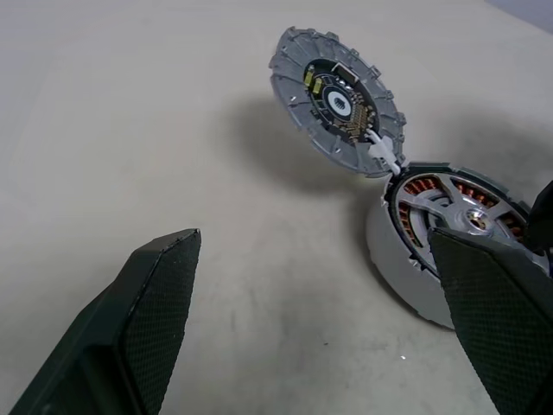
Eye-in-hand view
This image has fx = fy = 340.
Looking at this photo, is point (168,320) farther from the camera than point (327,276)?
A: No
B: Yes

A

Is it the case that point (319,50) is closer to the camera than point (374,231)?
A: Yes
B: No

B

Report the depth value at point (321,298).
A: 142 mm
B: 73 mm
C: 547 mm
D: 279 mm

A

Between point (374,231) and point (454,277), what's the distance?
A: 90 mm
B: 41 mm
C: 61 mm
D: 132 mm

C

Between point (392,292) and point (454,277), which is further from where the shot was taken?
A: point (454,277)
B: point (392,292)

B

Please give distance of point (168,320) from point (327,276).
A: 147 mm
B: 51 mm
C: 86 mm

C

